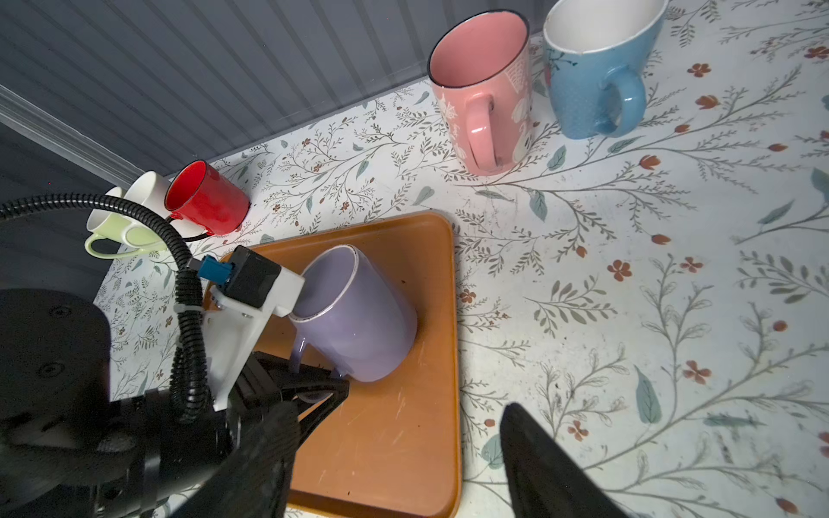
If I push the blue mug from its right side, will it move toward the centre or away from the centre of the photo? Toward the centre.
If a wipe transition reveals the image starting from the left edge, is the gripper revealed after or before the blue mug? Before.
